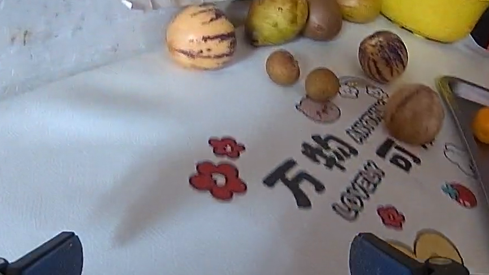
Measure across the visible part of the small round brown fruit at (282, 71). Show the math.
Actual size ≈ 2.8 cm
Endpoints: (282, 50), (282, 85)
Size in pixels = 85 − 50 = 35 px
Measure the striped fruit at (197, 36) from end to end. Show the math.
Actual size ≈ 5.1 cm
Endpoints: (166, 36), (235, 36)
Size in pixels = 235 − 166 = 69 px
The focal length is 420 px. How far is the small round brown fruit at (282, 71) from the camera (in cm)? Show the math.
Distance = focal length × actual size ÷ size in pixels = 420 × 2.8 ÷ 35 = 33.6 cm
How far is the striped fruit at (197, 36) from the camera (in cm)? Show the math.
Distance = focal length × actual size ÷ size in pixels = 420 × 5.1 ÷ 69 = 31.0 cm
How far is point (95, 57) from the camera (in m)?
0.296
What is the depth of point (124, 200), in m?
0.203
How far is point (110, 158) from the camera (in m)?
0.224
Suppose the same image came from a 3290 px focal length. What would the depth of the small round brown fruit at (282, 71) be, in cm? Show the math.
Distance = focal length × actual size ÷ size in pixels = 3290 × 2.8 ÷ 35 = 263.2 cm
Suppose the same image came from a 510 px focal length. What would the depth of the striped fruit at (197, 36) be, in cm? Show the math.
Distance = focal length × actual size ÷ size in pixels = 510 × 5.1 ÷ 69 = 37.7 cm
